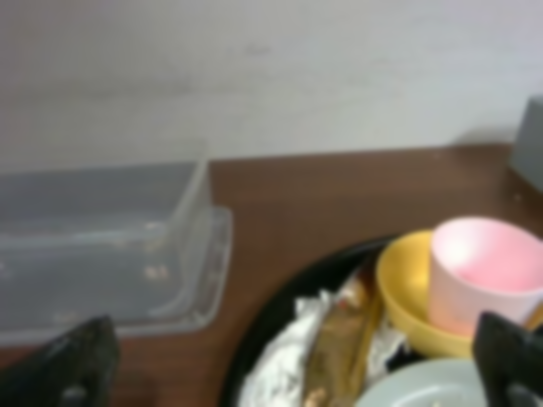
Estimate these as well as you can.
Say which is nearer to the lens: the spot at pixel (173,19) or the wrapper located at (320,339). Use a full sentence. Of the spot at pixel (173,19) and the wrapper located at (320,339), the camera is closer to the wrapper located at (320,339).
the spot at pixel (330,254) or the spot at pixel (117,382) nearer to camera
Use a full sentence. Between the spot at pixel (330,254) and the spot at pixel (117,382), the one that comes first in depth is the spot at pixel (117,382).
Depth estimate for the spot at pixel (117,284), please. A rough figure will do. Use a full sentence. The spot at pixel (117,284) appears at a camera distance of 295mm.
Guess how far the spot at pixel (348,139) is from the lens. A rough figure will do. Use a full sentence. The camera sees the spot at pixel (348,139) at a depth of 612mm.
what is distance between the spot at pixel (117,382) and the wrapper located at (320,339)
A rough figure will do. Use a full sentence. Measured in 3D, the distance from the spot at pixel (117,382) to the wrapper located at (320,339) is 157mm.
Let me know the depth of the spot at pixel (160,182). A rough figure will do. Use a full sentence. From the lens, the spot at pixel (160,182) is about 448mm away.
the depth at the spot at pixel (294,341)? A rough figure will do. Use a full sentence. From the look of it, the spot at pixel (294,341) is 265mm from the camera.
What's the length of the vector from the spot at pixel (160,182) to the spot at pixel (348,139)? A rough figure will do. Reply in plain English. Straight-line distance, the spot at pixel (160,182) to the spot at pixel (348,139): 321mm.
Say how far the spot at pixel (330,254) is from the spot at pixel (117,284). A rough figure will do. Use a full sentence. The real-world distance between the spot at pixel (330,254) and the spot at pixel (117,284) is approximately 190mm.
